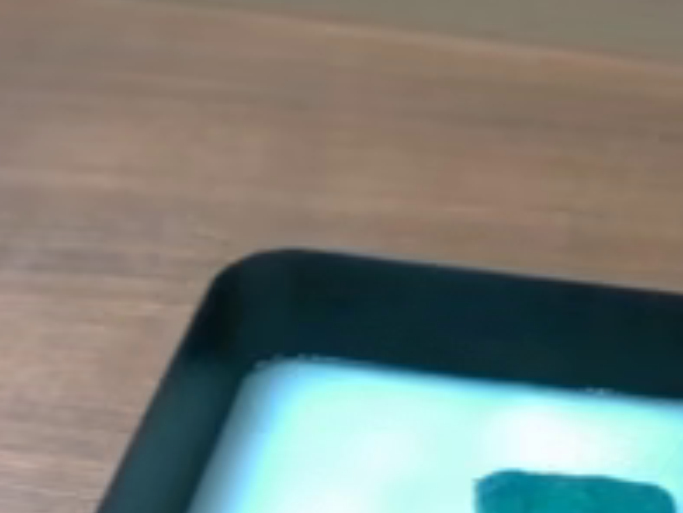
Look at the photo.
[INFO] point (53, 84) depth (from camera): 21.5 inches
[INFO] point (549, 376) distance from lens: 14.4 inches
[INFO] distance point (105, 71) to point (507, 154): 7.8 inches
[INFO] larger camera distance point (299, 216) or point (88, 39): point (88, 39)
[INFO] sensor-to-point (507, 154) distance: 19.7 inches
[INFO] depth reading for point (279, 299): 14.5 inches
[INFO] point (105, 71) distance from lens: 22.0 inches
